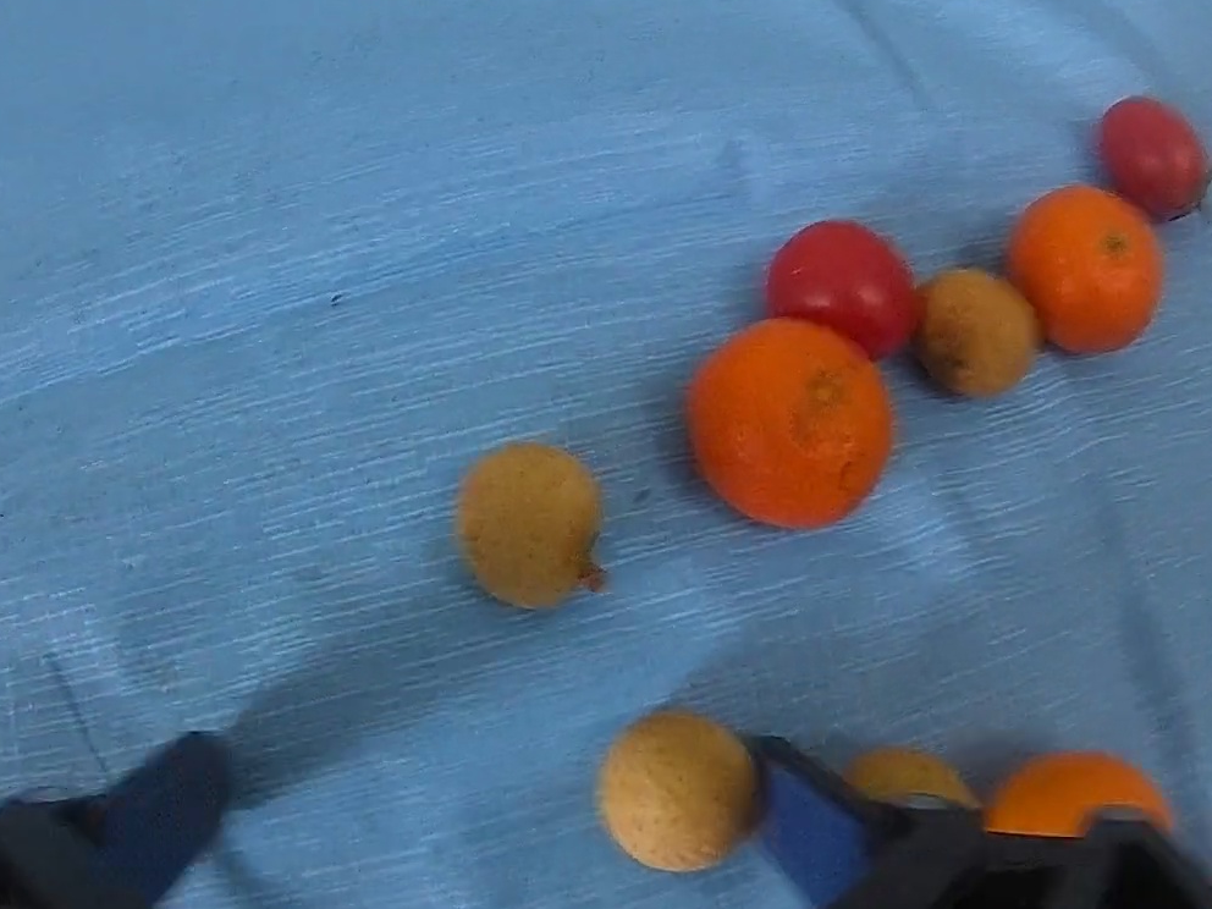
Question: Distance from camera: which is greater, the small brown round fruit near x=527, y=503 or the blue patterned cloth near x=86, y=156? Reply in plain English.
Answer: The blue patterned cloth.

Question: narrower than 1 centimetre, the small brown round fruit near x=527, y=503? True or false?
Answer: false

